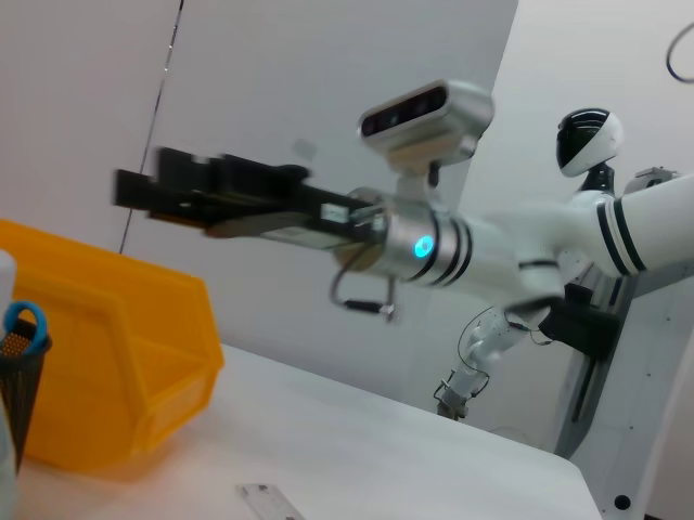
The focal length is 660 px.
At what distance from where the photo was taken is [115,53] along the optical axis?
77.1 cm

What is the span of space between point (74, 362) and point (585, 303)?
1.743 m

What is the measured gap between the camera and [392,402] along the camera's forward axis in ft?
2.513

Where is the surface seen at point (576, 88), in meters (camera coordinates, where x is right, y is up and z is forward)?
(0.813, 0.602, 2.292)

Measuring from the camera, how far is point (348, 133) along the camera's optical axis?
2.611 ft

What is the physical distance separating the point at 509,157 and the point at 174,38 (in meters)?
1.721

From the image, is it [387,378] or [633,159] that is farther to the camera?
[633,159]

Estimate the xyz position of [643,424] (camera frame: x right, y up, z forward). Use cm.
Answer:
(81.3, -43.3, 178.7)

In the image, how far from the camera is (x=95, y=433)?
1.355 ft

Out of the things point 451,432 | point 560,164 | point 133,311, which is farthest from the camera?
point 560,164

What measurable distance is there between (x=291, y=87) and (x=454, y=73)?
195 millimetres

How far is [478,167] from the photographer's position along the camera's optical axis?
234.4 centimetres

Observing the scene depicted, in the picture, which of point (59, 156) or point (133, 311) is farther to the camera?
point (59, 156)

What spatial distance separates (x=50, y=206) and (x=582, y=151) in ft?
5.193

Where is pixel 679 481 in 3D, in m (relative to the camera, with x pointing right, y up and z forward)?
(1.264, -0.817, 2.482)

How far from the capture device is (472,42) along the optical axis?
2.554 feet

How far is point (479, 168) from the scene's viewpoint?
92.25 inches

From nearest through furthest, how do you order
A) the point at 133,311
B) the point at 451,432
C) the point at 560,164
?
the point at 133,311 < the point at 451,432 < the point at 560,164

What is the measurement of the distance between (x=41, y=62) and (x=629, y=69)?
2.058 meters

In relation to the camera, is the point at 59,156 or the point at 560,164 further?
the point at 560,164

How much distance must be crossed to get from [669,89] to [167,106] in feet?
6.679

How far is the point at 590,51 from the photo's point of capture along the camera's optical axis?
2.283m

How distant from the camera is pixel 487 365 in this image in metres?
1.929
